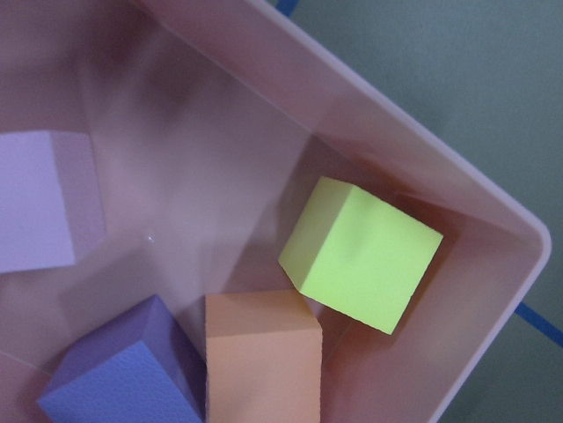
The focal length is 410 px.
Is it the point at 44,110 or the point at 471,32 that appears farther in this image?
the point at 471,32

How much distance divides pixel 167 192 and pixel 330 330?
5.83 inches

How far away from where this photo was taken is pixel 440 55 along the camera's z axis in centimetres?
27.0

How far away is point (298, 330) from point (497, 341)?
0.187 m

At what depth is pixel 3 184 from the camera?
0.183m

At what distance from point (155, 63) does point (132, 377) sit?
0.175 m

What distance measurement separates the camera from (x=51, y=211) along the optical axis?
0.620ft

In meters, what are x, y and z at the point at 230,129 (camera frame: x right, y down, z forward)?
(-0.032, -0.052, 0.255)

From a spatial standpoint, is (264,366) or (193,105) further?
(193,105)

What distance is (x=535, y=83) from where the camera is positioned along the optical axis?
0.284 metres

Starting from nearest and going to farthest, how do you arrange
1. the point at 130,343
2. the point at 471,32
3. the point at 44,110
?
the point at 130,343, the point at 44,110, the point at 471,32

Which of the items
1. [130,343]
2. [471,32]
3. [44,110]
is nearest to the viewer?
[130,343]

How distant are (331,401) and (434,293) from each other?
0.334 feet

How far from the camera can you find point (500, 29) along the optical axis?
0.273 metres

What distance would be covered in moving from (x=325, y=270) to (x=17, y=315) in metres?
0.194

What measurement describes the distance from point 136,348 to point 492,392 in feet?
0.912

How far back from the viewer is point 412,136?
16.9cm

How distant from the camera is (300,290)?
216 mm

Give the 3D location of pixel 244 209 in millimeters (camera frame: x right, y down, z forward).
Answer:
(-24, -3, 265)

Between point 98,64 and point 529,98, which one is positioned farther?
point 529,98

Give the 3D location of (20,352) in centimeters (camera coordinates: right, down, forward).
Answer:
(-16.5, 8.8, 25.7)

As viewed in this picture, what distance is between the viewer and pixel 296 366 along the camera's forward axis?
0.225 meters

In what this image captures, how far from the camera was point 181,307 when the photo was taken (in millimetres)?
269
